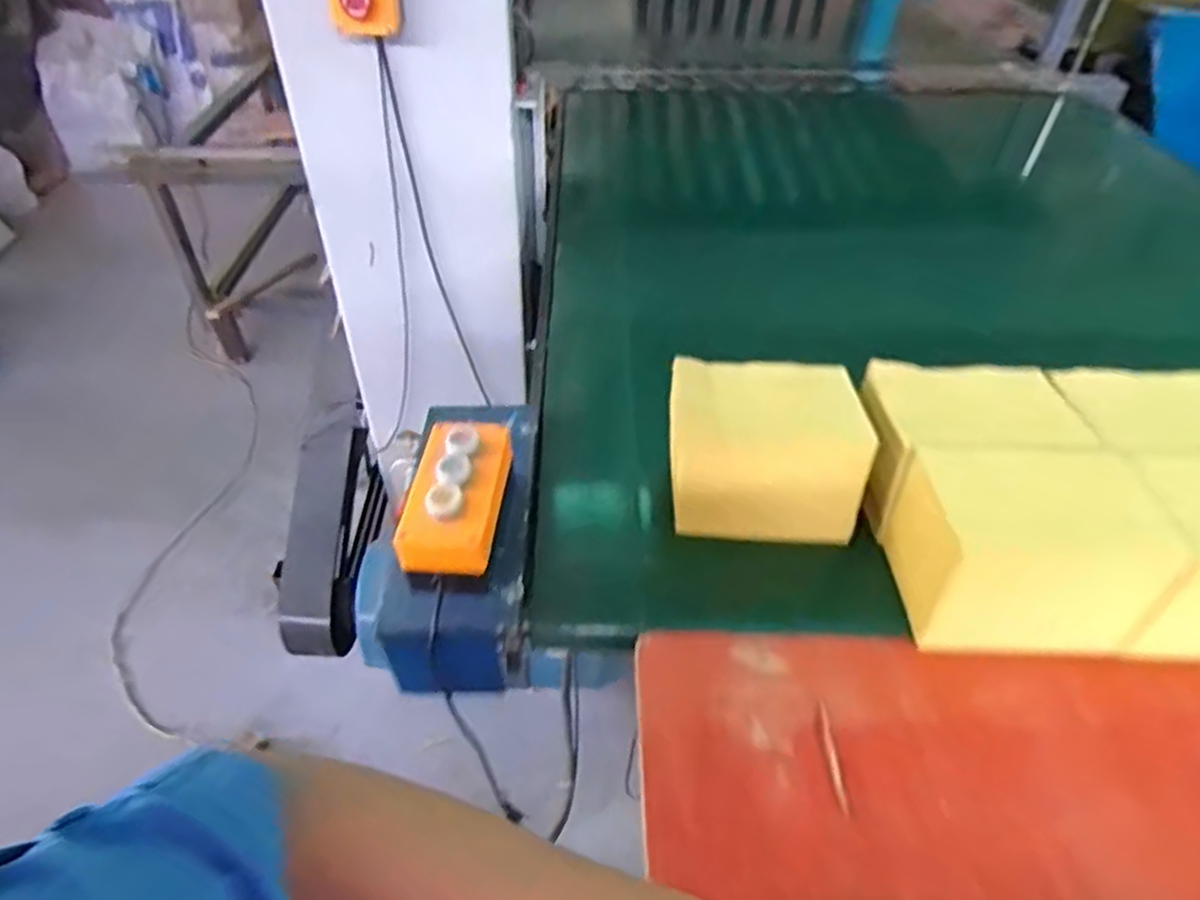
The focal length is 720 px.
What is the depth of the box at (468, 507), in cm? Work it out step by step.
Edge pixels: (471, 421), (435, 575)
Real size ≈ 13.6 cm
Size in pixels = √((471 − 435)² + (575 − 421)²) = 158 px
Distance = focal length × real size ÷ size in pixels = 720 × 13.6 ÷ 158 = 62.0 cm
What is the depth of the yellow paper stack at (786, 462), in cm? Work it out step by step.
Edge pixels: (669, 450), (877, 450)
Real size ≈ 19.7 cm
Size in pixels = 877 − 669 = 208 px
Distance = focal length × real size ÷ size in pixels = 720 × 19.7 ÷ 208 = 68.2 cm
